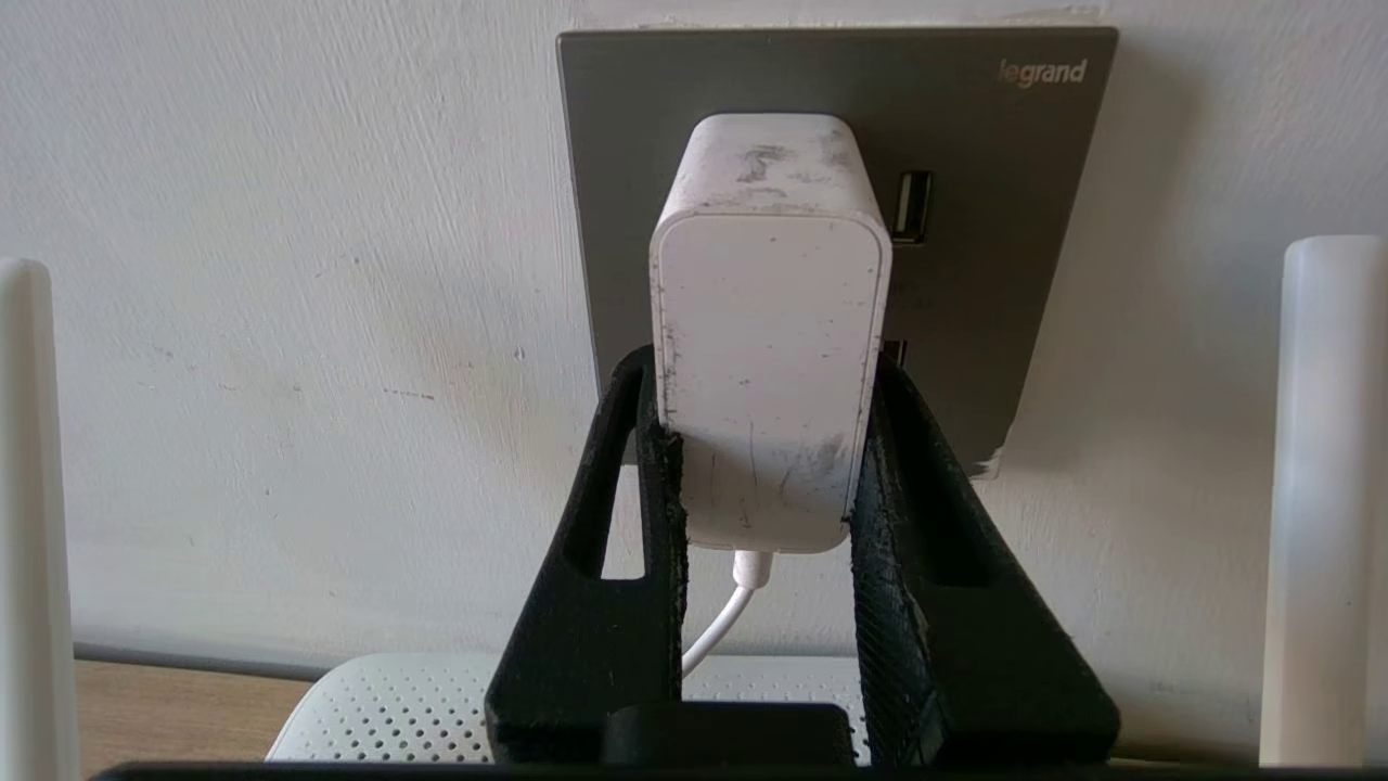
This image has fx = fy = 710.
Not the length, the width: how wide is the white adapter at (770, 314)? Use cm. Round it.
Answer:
3 centimetres.
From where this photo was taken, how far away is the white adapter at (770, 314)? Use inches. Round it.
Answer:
4 inches.
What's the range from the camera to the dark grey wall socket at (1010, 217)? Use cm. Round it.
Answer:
13 centimetres.
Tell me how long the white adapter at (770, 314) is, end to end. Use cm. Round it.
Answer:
7 centimetres.
